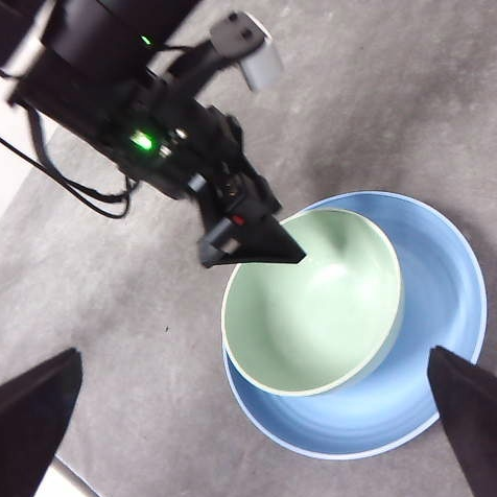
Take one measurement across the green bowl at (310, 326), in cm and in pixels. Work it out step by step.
Real span ≈ 13.0 cm
Edges: (245, 376), (387, 239)
Apparent span = √((387 - 245)² + (376 - 239)²) = 197 px
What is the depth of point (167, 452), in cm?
39.4
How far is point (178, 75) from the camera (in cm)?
25.4
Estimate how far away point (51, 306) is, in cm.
58.8
